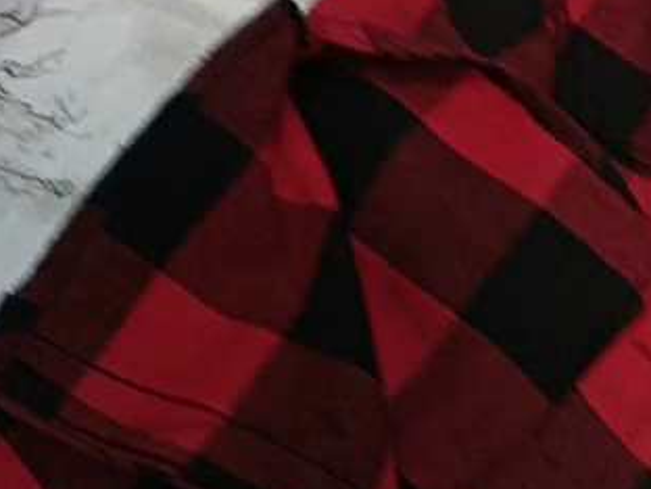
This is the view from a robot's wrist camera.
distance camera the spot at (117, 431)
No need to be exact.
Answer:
16 cm.
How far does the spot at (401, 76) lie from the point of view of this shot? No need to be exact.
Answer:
20 cm.
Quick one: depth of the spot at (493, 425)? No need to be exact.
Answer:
17 cm.
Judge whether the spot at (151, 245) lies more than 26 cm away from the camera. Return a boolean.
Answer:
False
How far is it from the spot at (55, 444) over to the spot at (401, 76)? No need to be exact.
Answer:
14 cm.
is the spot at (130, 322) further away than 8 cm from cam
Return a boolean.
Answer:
True
